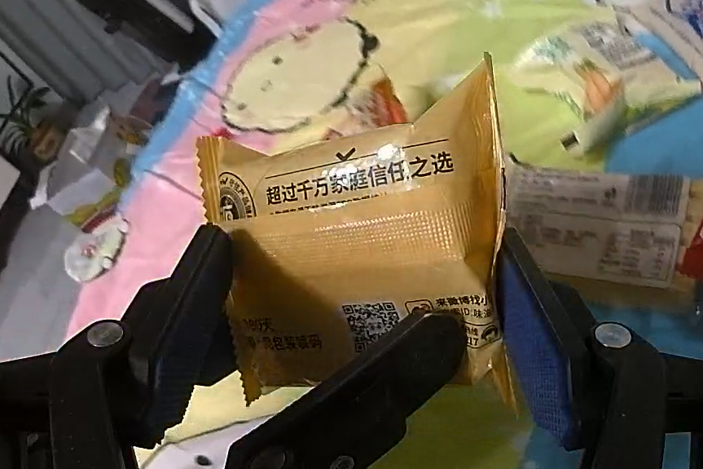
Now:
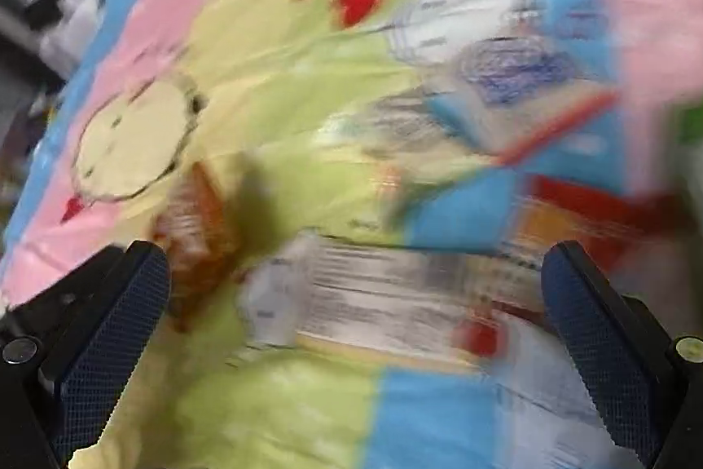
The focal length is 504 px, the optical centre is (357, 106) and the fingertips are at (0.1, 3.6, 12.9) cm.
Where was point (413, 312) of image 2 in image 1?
[623, 235]
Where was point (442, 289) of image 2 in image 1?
[656, 210]
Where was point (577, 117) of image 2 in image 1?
out of view
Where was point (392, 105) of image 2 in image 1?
[600, 30]
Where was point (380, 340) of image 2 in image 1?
[584, 265]
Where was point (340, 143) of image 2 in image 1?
[547, 65]
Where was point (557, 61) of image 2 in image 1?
out of view
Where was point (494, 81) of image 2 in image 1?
[697, 17]
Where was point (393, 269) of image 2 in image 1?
[601, 190]
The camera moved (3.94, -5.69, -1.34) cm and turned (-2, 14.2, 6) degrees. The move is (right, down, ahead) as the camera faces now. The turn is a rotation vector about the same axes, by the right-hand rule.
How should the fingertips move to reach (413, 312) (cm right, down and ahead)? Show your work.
In image 1: (623, 235)
Lens distortion: significant, but it mostly cancels in the depth
Without the rotation = (623, 235) rotated by (2, -14.2, -6) degrees = (488, 186)
Parallax in y = 186 − 312 = -126 px
Pixels from centre = 186 − 106 = 80 px
Depth = (focal length × move down − pixels from centre × move ahead) ÷ parallax = (504 × (-5.69) − 80 × (-1.34)) ÷ (-126) = (-2867.76 − (-107.2)) ÷ (-126) = -2760.56 ÷ (-126) = 21.9 cm
Right of the camera ≈ 2.6 cm
Down from the camera ≈ 9.6 cm
Offset = (right, down, depth) − fingertips = (2.6, 9.6, 21.9) − (0.1, 3.6, 12.9) = (2.5, 6.0, 9.0) cm
Is that point where the fingertips would close? no
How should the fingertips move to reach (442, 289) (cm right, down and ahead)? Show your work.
In image 1: (656, 210)
Lens distortion: significant, but it mostly cancels in the depth
Without the rotation = (656, 210) rotated by (2, -14.2, -6) degrees = (512, 160)
Parallax in y = 160 − 289 = -129 px
Pixels from centre = 160 − 106 = 54 px
Depth = (focal length × move down − pixels from centre × move ahead) ÷ parallax = (504 × (-5.69) − 54 × (-1.34)) ÷ (-129) = (-2867.76 − (-72.36)) ÷ (-129) = -2795.4 ÷ (-129) = 21.7 cm
Right of the camera ≈ 3.9 cm
Down from the camera ≈ 8.4 cm
Offset = (right, down, depth) − fingertips = (3.9, 8.4, 21.7) − (0.1, 3.6, 12.9) = (3.8, 4.8, 8.8) cm
Is that point where the fingertips would close? no
